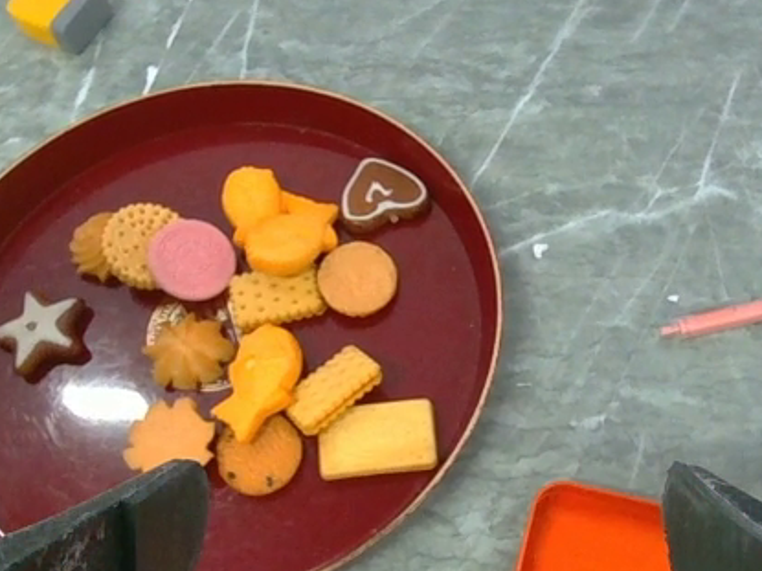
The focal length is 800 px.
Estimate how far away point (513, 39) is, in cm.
50.3
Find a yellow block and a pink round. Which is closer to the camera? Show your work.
Yellow block: at (377, 441), depth ≈ 37.8 cm
Pink round: at (193, 261), depth ≈ 41.8 cm
Depths: 37.8 < 41.8
Closer to the camera: yellow block
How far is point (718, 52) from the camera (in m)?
0.494
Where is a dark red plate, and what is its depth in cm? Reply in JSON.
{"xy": [13, 445], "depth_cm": 39.4}
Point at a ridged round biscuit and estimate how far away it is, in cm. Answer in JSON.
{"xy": [133, 224], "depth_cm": 41.9}
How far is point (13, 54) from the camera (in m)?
0.509
